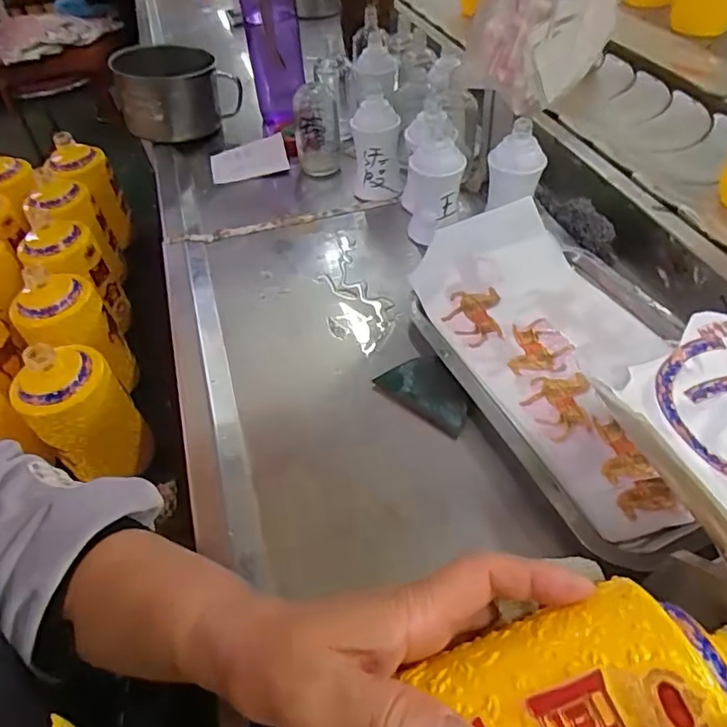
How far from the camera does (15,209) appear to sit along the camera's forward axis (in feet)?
2.50

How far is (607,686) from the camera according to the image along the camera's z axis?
0.613ft

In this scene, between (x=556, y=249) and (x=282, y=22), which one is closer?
(x=556, y=249)

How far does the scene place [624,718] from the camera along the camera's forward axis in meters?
0.18

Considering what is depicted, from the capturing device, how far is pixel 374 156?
63.2 centimetres

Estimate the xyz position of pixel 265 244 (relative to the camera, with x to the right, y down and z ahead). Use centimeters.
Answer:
(-10.9, -13.1, 62.4)

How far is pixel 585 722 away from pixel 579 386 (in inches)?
12.37

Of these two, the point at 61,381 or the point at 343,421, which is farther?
the point at 61,381

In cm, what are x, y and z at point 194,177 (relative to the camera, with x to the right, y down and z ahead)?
(-22.0, -24.3, 73.5)

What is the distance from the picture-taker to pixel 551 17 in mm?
464

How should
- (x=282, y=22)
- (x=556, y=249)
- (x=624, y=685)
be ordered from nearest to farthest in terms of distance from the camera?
1. (x=624, y=685)
2. (x=556, y=249)
3. (x=282, y=22)

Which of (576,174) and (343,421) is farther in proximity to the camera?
(576,174)

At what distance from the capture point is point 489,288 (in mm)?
540

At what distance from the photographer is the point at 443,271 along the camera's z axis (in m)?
0.56

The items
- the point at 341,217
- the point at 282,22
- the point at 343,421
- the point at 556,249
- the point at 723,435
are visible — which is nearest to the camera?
the point at 723,435

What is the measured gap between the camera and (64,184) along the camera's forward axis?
0.76 m

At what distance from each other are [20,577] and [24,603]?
0.01m

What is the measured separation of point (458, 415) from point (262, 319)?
0.22m

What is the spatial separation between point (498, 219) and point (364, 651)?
1.486 ft

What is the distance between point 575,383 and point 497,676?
12.04 inches

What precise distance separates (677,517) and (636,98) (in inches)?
23.77

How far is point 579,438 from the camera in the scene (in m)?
0.43

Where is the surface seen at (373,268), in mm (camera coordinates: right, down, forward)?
(10, -97, 580)
